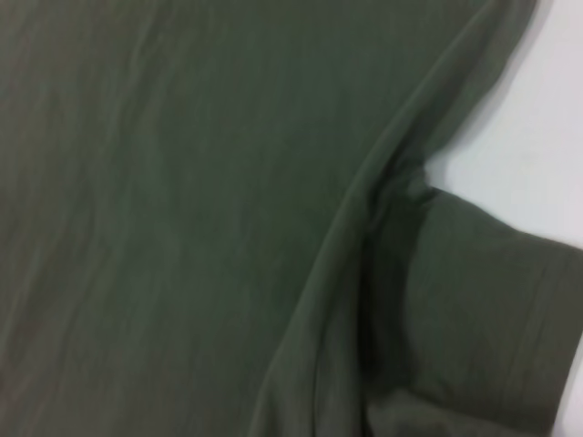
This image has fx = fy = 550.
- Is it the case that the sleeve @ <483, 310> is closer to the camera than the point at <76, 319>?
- yes
